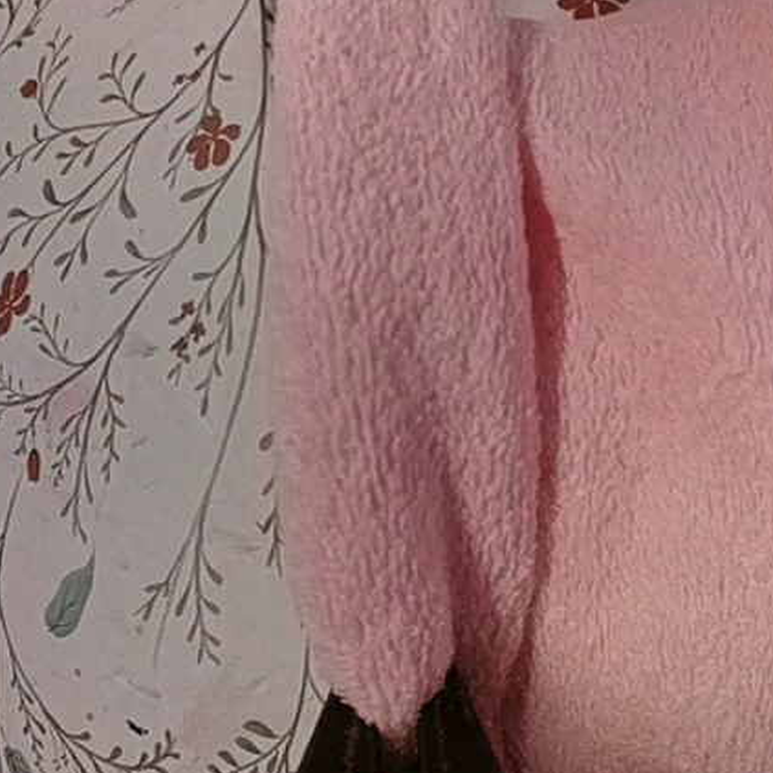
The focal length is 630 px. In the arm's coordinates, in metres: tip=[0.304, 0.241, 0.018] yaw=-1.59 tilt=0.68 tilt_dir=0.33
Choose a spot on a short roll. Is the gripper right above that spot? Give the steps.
Short roll: pixel (398, 358)
Where the gripper would land: (399, 690)
Gap right in the picture: about 0.006 m
Gap up in the picture: about 0.051 m
Picture right, in the arm's axes = (cos(yaw), sin(yaw)) = (cos(-1.59), sin(-1.59)) = (-0.019, -1.000)
Picture up, in the arm's axes = (-sin(yaw), cos(yaw)) = (1.000, -0.019)
Move = gap right * picture right + gap up * picture up = 0.006 * (-0.019, -1.000) + 0.051 * (1.000, -0.019) = (0.051, -0.007) m
New position = tip + move = (0.304, 0.241) + (0.051, -0.007) = (0.355, 0.234) m
Length of the move = sqrt(0.051^2 + (-0.007)^2) = 0.051 m
Lined up (within 0.02 m)? 0.051 >= 0.02, so no
